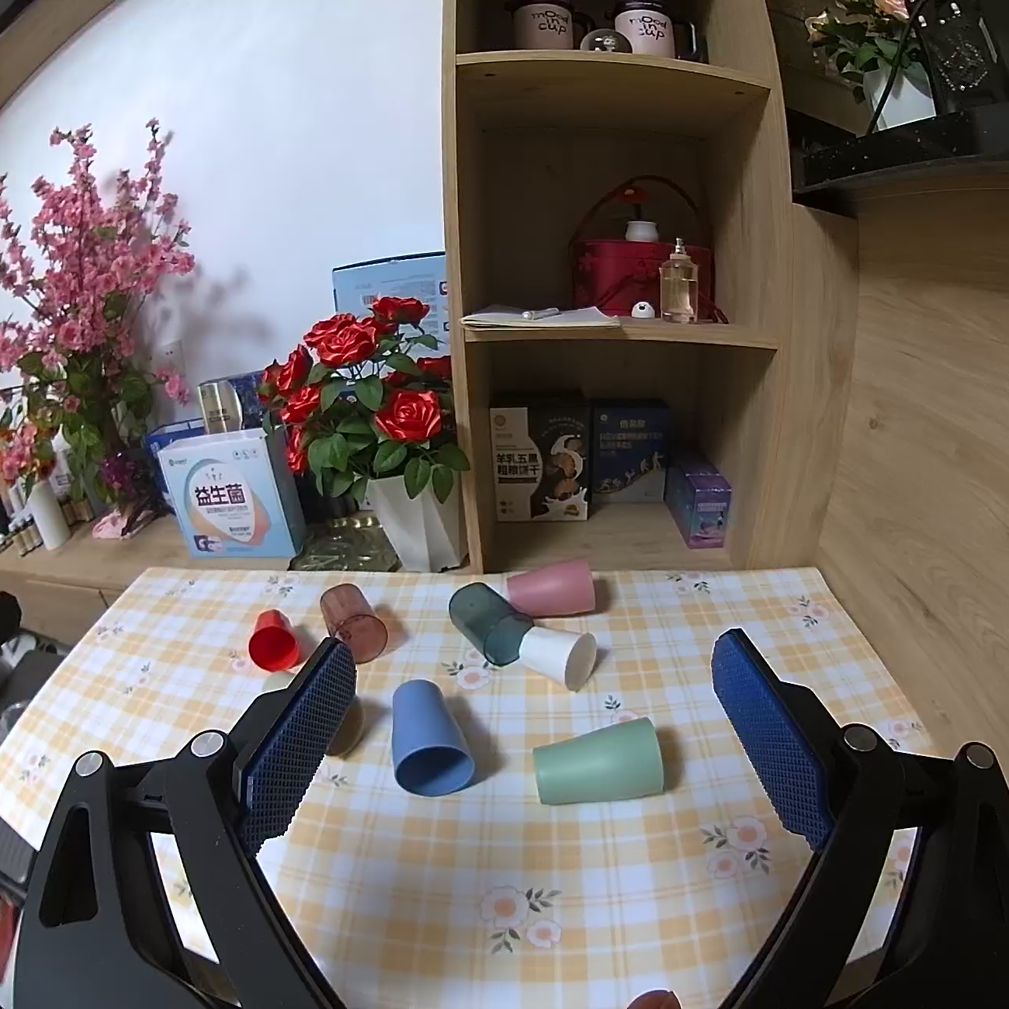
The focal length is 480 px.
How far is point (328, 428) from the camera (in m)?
0.569
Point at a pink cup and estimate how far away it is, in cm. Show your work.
Pixel: (553, 587)
Endpoints: (545, 566), (556, 617)
Apparent size = √((556 − 545)² + (617 − 566)²) = 52 px
Physical size ≈ 6.7 cm
Distance = focal length × physical size / apparent size = 480 × 6.7 / 52 = 61.8 cm
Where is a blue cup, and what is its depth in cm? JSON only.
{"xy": [428, 736], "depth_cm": 37.3}
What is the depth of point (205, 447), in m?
0.725
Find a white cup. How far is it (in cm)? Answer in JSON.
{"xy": [559, 657], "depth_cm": 48.7}
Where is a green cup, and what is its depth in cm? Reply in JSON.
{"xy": [600, 761], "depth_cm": 36.0}
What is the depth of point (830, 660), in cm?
50.6
